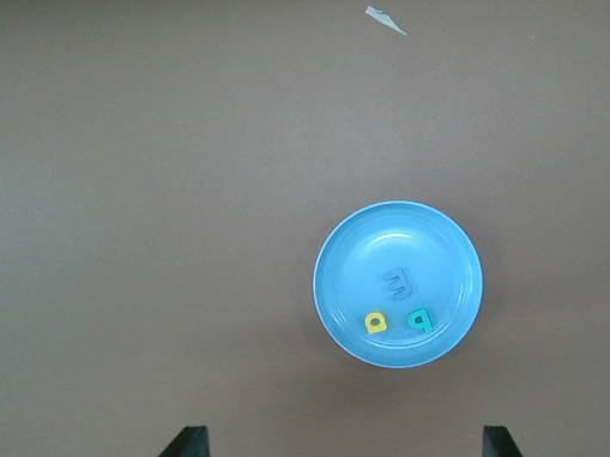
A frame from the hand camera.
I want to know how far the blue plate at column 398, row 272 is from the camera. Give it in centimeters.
Looks like 56.0 centimeters.

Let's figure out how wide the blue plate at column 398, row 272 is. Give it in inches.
The blue plate at column 398, row 272: about 7.7 inches.

